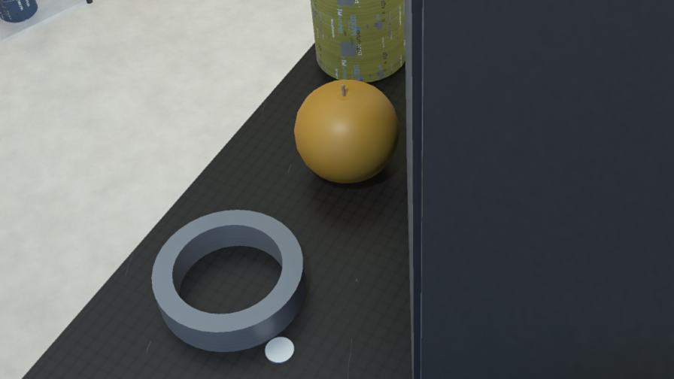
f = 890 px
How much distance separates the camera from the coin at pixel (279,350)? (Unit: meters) 0.584 meters
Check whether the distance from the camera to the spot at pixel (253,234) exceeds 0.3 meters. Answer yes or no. Yes
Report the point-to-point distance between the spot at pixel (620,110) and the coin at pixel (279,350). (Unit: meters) 0.339 meters
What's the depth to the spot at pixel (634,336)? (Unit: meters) 0.406 meters
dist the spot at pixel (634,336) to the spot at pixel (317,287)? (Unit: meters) 0.260 meters
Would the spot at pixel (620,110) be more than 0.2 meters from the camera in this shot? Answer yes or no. Yes
